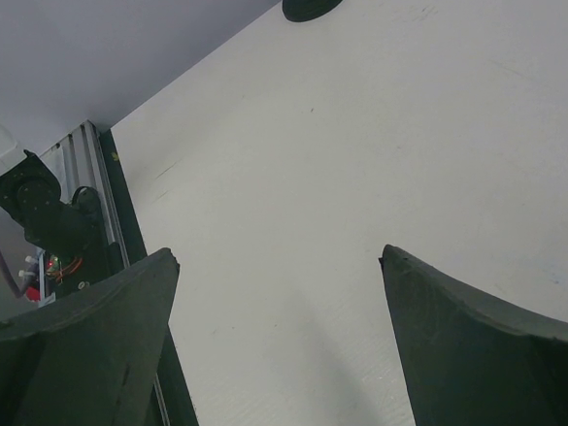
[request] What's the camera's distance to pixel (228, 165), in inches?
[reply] about 19.2 in
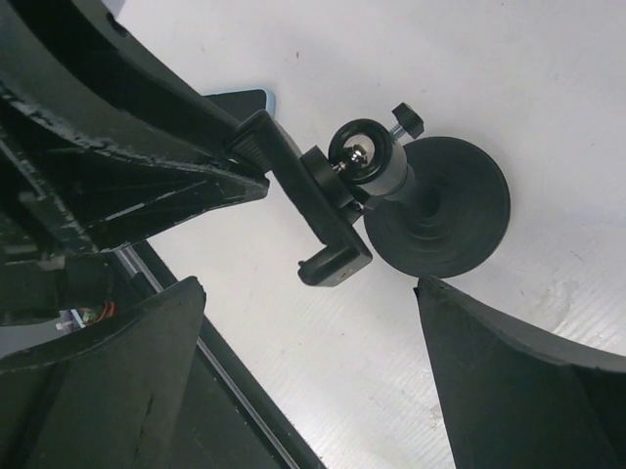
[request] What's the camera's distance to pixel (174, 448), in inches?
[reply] about 16.2 in
